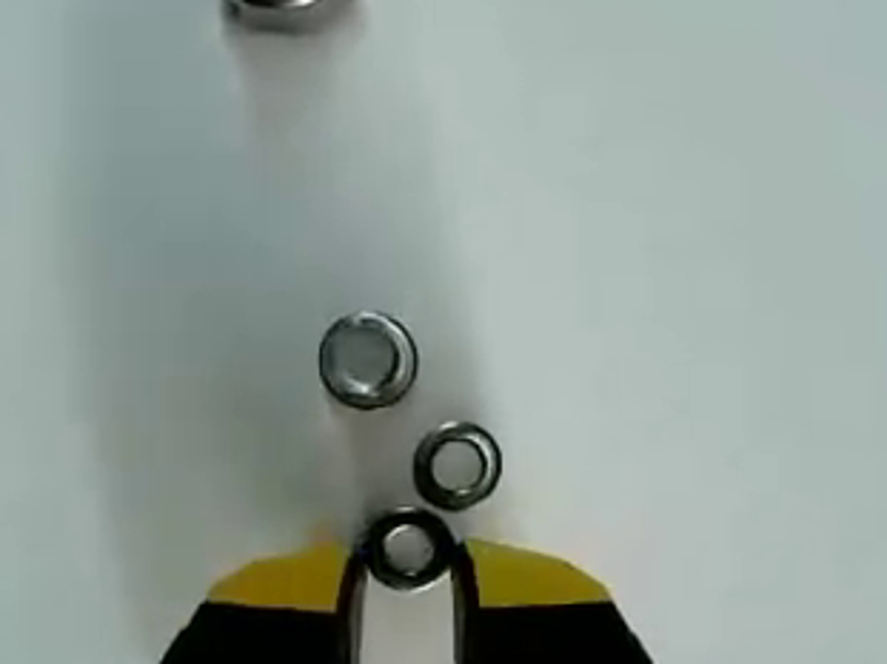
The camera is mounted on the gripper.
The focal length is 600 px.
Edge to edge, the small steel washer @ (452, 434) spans 0.019 m.
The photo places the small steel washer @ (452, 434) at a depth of 0.128 m.
